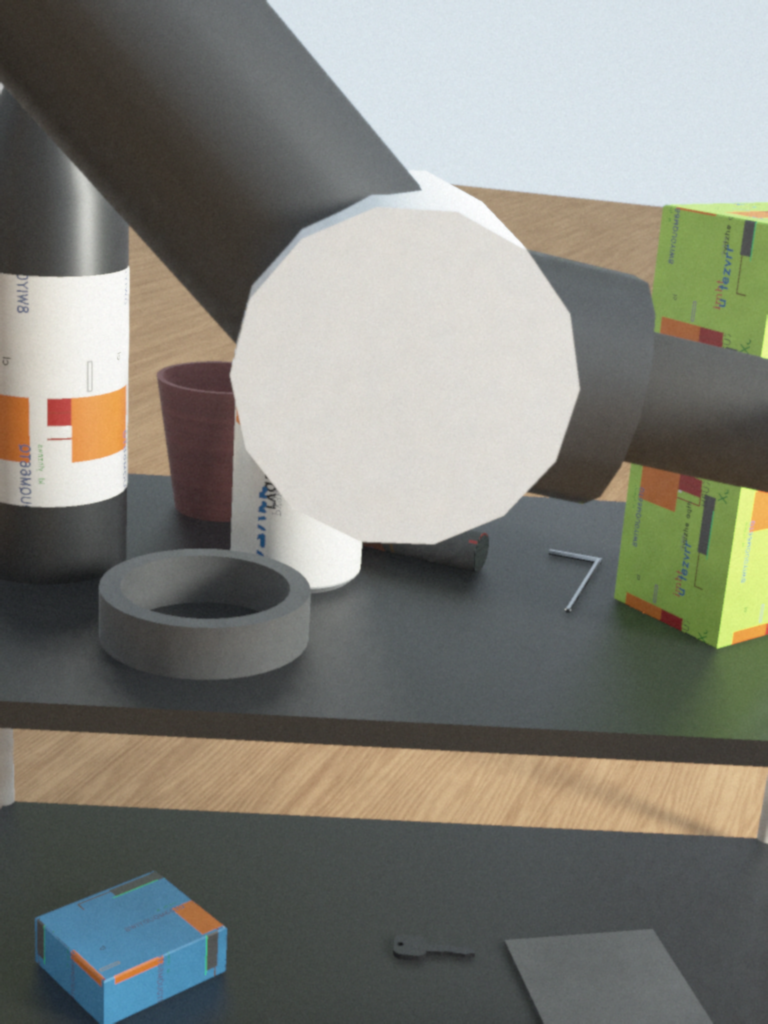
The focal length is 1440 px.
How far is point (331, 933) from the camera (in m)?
0.83
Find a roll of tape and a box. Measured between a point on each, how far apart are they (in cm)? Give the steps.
Roll of tape: pixel (204, 638), depth ≈ 60.6 cm
Box: pixel (130, 947), depth ≈ 76.1 cm
Offset across the image ≈ 18.6 cm
Depth offset = 76.1 - 60.6 = 15.5 cm
Straight-line distance = sqrt(offset across the image^2 + depth offset^2) = sqrt(18.6^2 + 15.5^2) = 24.2 cm
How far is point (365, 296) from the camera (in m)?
0.39
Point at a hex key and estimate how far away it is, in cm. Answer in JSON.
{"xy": [586, 578], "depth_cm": 74.8}
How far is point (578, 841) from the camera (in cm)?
94.5
